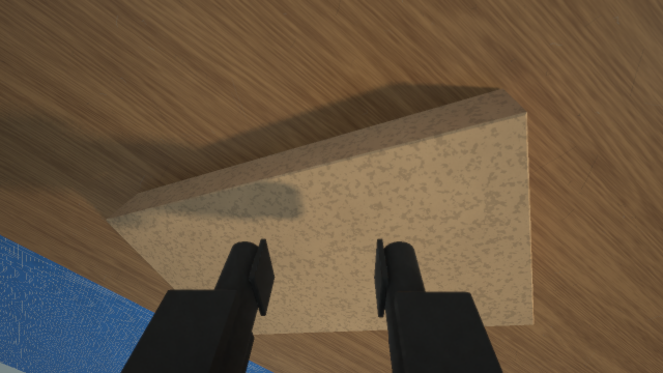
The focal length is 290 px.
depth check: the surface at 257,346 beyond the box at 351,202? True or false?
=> true
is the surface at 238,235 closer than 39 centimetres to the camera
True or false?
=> true
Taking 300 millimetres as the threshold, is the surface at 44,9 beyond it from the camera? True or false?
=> false
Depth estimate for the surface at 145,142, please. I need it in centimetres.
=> It's 18.7 centimetres away.
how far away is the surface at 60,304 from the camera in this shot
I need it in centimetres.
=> Around 184.2 centimetres.
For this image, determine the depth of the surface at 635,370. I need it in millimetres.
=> It's about 233 millimetres away.
